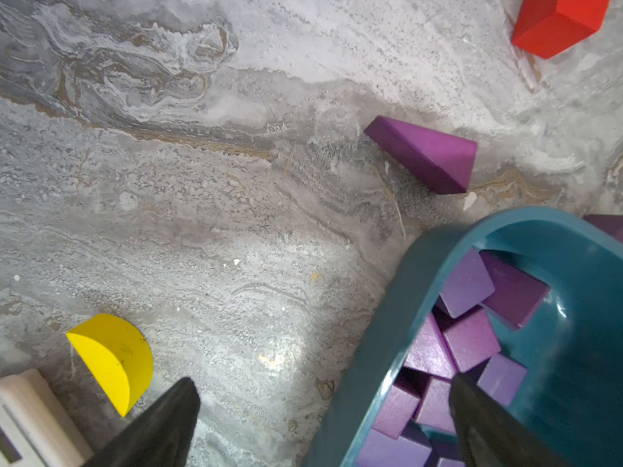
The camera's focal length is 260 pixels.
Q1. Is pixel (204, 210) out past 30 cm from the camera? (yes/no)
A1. no

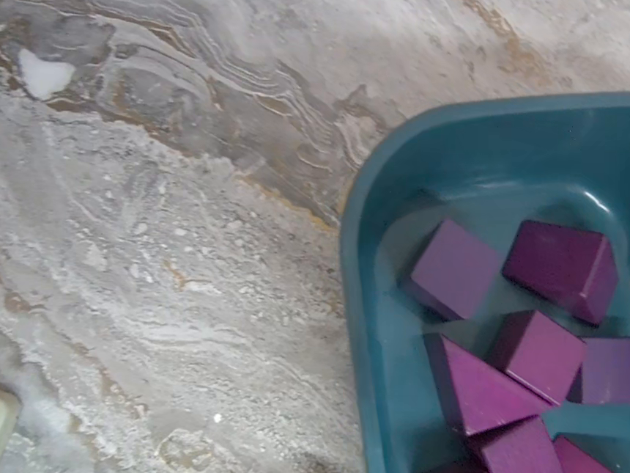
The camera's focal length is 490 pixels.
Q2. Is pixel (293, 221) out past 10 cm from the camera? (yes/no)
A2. yes

